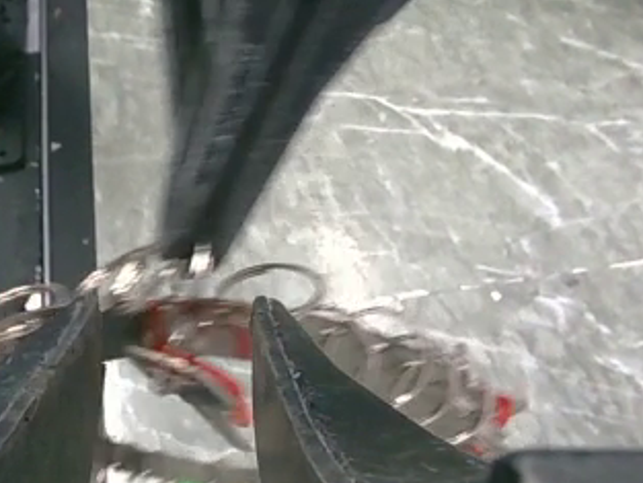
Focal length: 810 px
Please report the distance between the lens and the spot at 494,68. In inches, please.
I'd say 24.7 in.
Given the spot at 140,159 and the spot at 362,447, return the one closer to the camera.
The spot at 362,447, I think.
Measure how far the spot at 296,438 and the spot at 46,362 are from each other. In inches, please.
It's about 1.5 in.
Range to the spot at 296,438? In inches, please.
Roughly 3.4 in.
